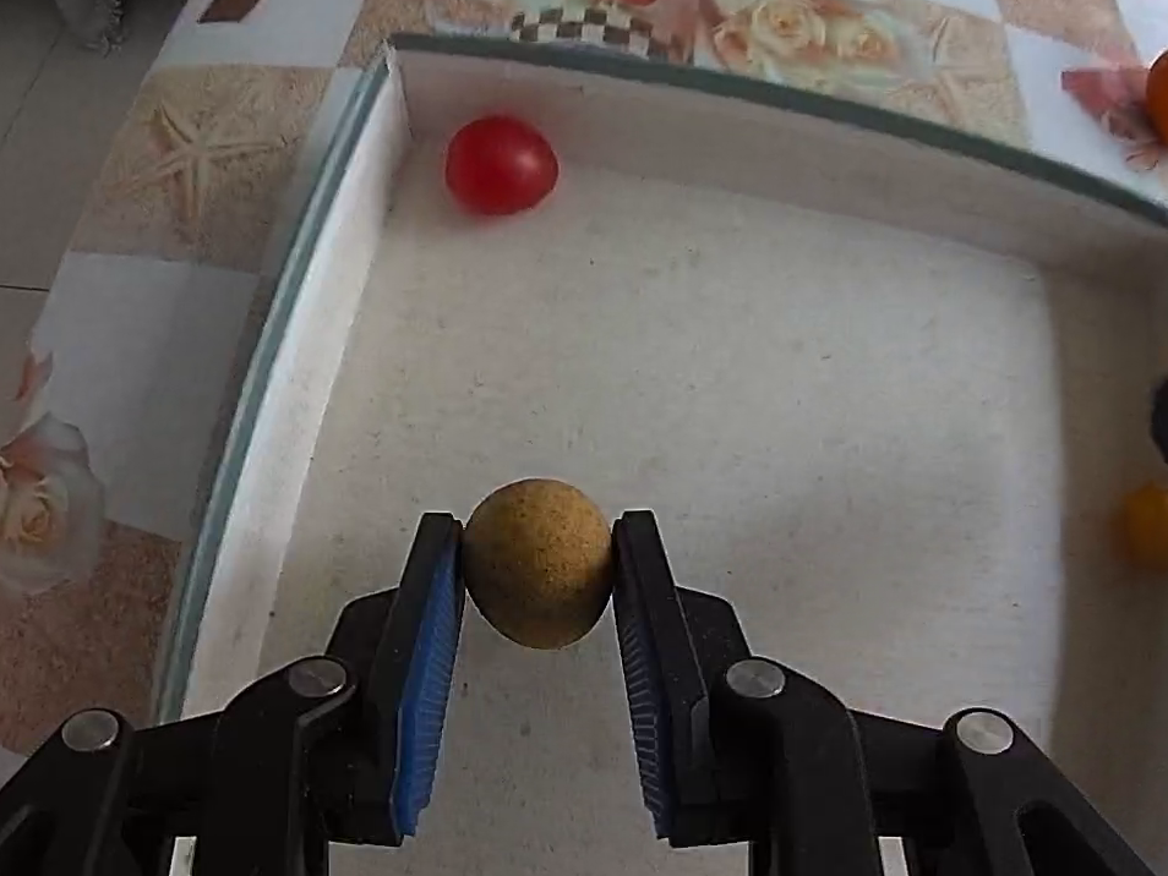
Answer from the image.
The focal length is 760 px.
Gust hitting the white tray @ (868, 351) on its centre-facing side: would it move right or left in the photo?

right

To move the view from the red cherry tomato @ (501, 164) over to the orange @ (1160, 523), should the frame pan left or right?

right

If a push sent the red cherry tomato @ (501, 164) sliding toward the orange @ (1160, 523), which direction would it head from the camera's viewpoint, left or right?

right

